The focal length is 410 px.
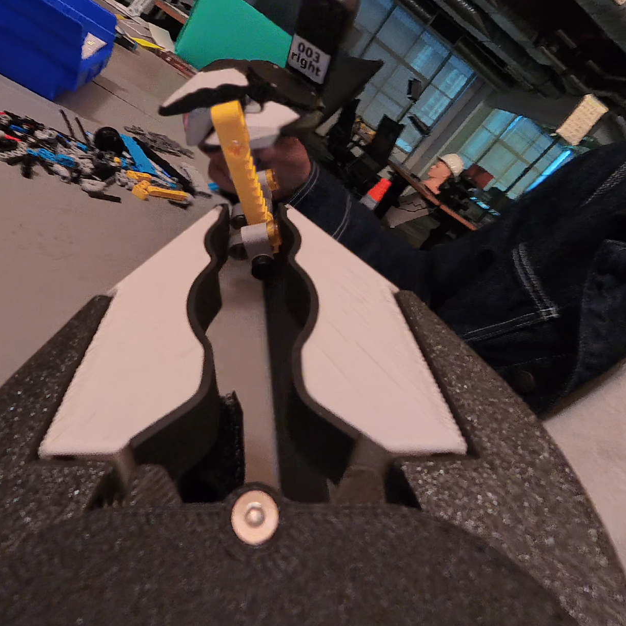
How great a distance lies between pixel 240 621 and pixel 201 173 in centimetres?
59.9

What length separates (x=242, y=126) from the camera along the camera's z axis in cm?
11.1

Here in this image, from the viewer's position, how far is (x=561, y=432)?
0.330m

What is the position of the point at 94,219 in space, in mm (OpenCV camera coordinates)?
(-192, -84, 330)

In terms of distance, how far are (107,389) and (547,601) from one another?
0.065 m

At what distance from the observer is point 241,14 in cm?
116.2

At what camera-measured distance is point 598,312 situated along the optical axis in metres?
0.323

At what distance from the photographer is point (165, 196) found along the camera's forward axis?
0.438m

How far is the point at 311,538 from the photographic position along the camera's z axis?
55mm

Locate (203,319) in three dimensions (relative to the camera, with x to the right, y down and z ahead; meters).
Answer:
(-0.027, 0.000, 0.097)

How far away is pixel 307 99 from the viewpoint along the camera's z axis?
1.086 ft

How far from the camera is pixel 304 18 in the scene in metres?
0.308

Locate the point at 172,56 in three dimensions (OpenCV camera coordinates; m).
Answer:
(-0.411, -0.750, 1.053)

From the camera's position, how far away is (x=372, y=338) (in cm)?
8.7
